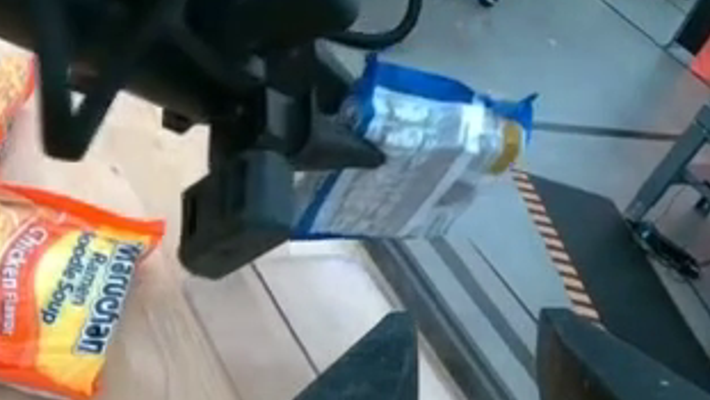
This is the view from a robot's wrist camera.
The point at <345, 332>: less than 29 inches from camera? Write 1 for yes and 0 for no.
1

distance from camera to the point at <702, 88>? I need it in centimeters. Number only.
456.0

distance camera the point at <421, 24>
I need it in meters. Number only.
3.397

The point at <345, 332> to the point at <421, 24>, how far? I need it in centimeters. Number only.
305.9

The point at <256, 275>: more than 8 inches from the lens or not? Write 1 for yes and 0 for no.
1

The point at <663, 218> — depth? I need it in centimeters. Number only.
280.3

